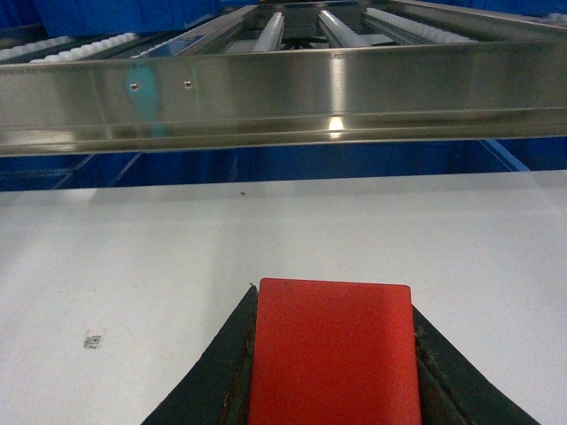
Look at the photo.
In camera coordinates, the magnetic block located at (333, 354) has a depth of 73 mm.
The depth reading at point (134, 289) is 367 mm.
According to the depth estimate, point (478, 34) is 629 mm from the camera.
